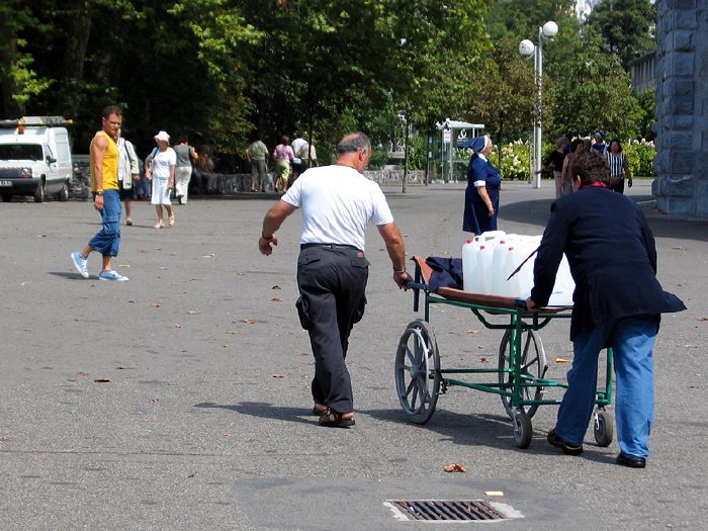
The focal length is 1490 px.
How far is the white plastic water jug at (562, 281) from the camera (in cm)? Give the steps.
Opposite edges: (565, 254), (550, 306)
True span ≈ 28.3 cm
Span in the image = √((565 - 550)² + (306 - 254)²) = 54 px
Depth = focal length · true span / span in the image = 1490 · 28.3 / 54 = 780.9 cm
